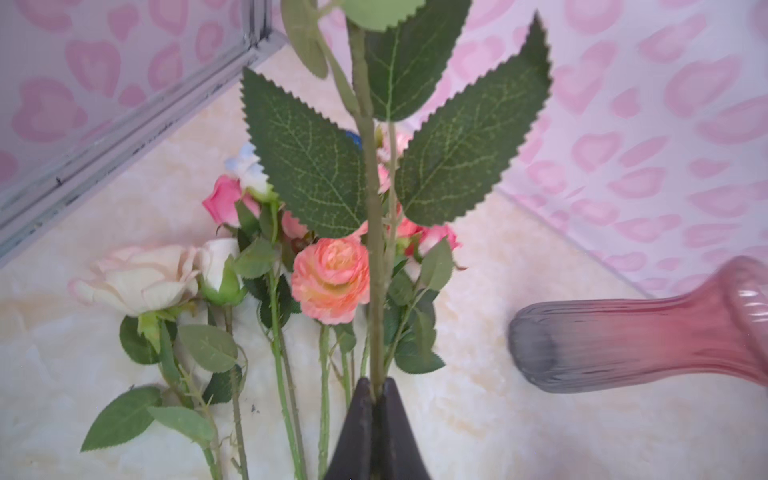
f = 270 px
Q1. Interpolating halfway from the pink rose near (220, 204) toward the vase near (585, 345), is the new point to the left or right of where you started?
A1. right

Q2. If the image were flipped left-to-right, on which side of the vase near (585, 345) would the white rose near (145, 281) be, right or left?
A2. right

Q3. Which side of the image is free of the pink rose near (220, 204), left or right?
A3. right

